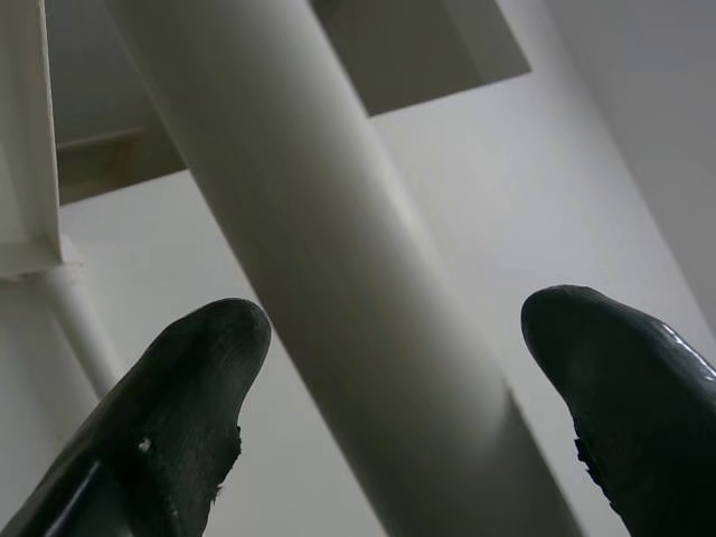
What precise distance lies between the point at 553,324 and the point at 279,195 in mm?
61

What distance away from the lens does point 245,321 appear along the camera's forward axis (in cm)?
8.3

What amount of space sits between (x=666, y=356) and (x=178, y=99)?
0.088 metres

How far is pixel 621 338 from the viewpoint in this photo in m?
0.075

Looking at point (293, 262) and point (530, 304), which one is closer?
point (293, 262)

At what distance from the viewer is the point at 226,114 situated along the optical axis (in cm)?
7.5

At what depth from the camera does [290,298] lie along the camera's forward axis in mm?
79

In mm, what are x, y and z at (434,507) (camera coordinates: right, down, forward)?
(13, 42, 76)

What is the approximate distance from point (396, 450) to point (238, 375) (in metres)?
0.031

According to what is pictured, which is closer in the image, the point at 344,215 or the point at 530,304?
the point at 344,215

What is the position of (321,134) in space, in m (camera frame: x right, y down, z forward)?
(-0.006, -0.021, 0.077)

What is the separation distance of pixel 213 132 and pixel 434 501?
73mm

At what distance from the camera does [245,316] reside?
0.274ft

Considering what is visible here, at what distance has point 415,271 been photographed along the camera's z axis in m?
0.078

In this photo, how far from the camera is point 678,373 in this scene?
65 millimetres

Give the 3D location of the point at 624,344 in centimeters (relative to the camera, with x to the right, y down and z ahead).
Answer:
(4.4, 1.4, 7.4)

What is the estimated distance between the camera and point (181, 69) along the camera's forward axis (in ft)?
0.249

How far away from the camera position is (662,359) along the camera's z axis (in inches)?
2.64

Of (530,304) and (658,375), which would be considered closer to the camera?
(658,375)
